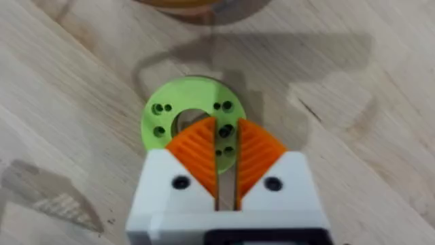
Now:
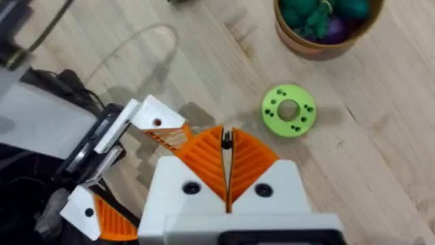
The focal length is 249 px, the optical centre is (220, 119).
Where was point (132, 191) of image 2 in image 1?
out of view
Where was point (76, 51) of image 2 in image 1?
out of view
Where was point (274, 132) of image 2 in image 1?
hidden
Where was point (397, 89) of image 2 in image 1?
[385, 44]
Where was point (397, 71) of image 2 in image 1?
[378, 9]
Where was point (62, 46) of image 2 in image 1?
out of view
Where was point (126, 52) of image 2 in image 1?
out of view
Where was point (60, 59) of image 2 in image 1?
out of view
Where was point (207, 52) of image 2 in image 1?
[4, 54]
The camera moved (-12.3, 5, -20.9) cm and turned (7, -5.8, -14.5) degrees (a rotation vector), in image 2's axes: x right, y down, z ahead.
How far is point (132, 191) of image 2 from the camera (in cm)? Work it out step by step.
Match in image 1: out of view, so can't triangulate
Depth by eye ≈ 48.0 cm
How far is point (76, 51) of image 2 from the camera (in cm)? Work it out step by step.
Match in image 1: out of view, so can't triangulate
Depth by eye ≈ 48.1 cm
